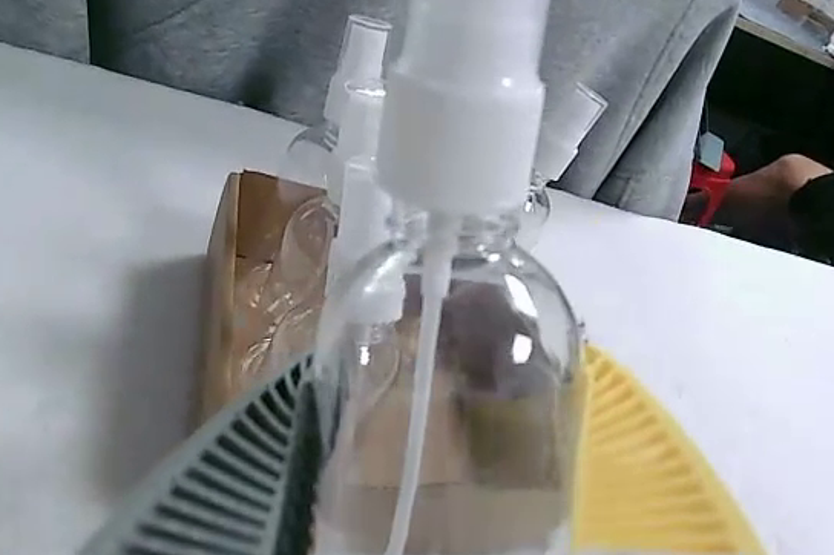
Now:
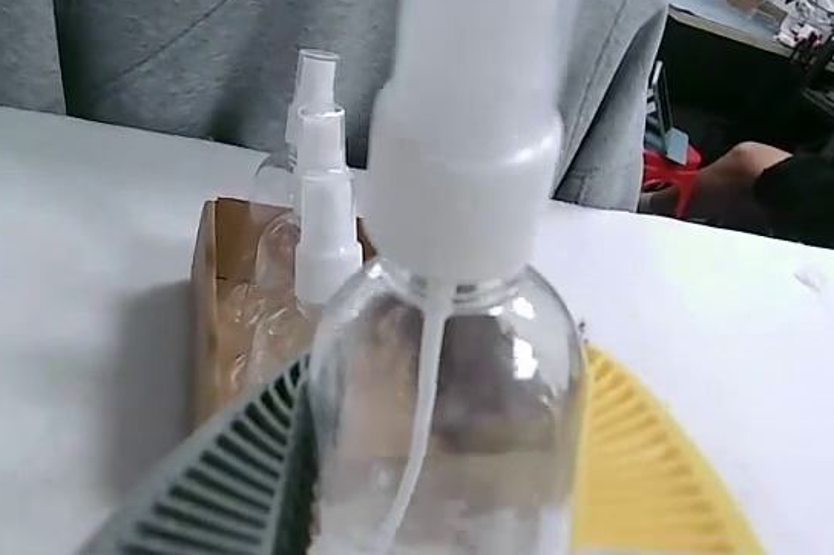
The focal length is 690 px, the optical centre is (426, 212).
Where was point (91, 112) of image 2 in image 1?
[116, 63]
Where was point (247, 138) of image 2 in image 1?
[278, 105]
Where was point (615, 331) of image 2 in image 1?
[655, 350]
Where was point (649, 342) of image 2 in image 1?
[690, 365]
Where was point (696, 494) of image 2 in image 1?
on the gripper
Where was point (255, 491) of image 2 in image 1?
on the gripper
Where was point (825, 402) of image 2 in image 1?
out of view
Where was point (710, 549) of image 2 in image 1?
on the gripper
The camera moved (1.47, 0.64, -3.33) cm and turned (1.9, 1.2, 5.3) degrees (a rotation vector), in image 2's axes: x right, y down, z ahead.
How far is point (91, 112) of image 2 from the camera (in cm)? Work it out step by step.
Same point in image 1: (116, 63)
Lens distortion: small
Corrected for the turn = (116, 63) rotated by (-1.9, -1.2, -5.3) degrees = (89, 115)
Parallax in y = 115 - 112 = 3 px, too small to triangulate
Depth ≈ 51.2 cm
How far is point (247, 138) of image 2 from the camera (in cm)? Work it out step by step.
Same point in image 1: (278, 105)
Lens distortion: small
Corrected for the turn = (278, 105) rotated by (-1.9, -1.2, -5.3) degrees = (255, 143)
Parallax in x = 255 - 247 = 8 px, too small to triangulate
Depth ≈ 54.8 cm
